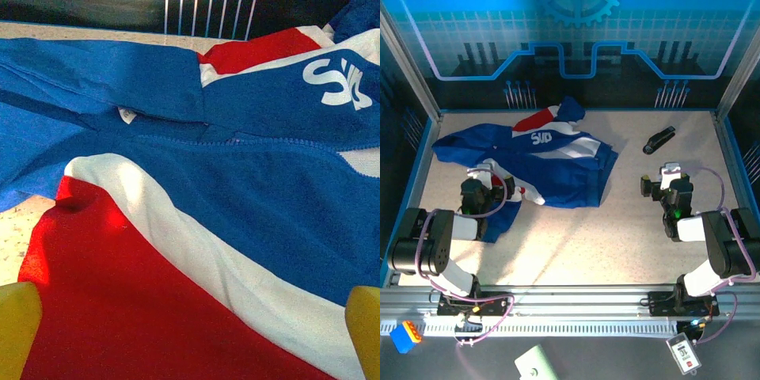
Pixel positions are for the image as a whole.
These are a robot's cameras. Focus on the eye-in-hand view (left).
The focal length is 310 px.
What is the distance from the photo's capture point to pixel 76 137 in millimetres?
213

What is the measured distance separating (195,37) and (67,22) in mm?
165

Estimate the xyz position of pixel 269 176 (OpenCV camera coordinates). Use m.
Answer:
(0.053, -0.009, 0.205)

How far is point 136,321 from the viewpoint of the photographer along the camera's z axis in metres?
0.140

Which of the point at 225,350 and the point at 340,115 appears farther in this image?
the point at 340,115

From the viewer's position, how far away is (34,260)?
0.518 ft

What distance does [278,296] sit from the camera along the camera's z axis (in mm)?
153

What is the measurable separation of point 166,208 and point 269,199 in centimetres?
7.4

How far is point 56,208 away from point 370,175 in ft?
0.744

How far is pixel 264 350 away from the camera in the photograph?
133 mm

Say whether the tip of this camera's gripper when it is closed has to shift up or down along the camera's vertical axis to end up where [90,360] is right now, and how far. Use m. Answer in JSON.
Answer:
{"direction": "down", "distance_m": 0.040}

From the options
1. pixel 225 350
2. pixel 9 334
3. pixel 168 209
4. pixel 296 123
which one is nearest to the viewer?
pixel 9 334

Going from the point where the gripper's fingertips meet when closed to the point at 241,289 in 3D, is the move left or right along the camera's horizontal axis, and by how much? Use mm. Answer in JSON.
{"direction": "right", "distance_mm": 24}

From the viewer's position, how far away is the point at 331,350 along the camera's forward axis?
0.446 ft

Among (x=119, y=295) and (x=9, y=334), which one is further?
(x=119, y=295)

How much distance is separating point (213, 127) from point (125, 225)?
12.6 cm

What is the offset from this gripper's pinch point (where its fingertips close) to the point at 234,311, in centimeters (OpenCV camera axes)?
(2.0, 2.1, 4.7)

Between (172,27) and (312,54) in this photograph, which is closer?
(312,54)

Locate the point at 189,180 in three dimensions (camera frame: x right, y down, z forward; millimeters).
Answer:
(0, -6, 200)

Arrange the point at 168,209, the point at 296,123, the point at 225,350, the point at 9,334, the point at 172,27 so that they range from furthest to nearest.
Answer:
the point at 172,27 > the point at 296,123 > the point at 168,209 > the point at 225,350 > the point at 9,334

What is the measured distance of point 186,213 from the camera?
17.8 cm

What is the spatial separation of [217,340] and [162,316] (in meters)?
0.027

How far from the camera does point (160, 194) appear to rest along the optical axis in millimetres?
159

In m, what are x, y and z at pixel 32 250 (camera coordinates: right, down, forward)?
(-0.083, 0.032, 0.161)

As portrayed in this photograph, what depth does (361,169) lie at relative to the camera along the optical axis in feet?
0.792

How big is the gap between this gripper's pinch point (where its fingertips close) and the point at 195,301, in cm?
5.1

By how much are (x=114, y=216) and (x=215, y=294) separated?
0.062 metres
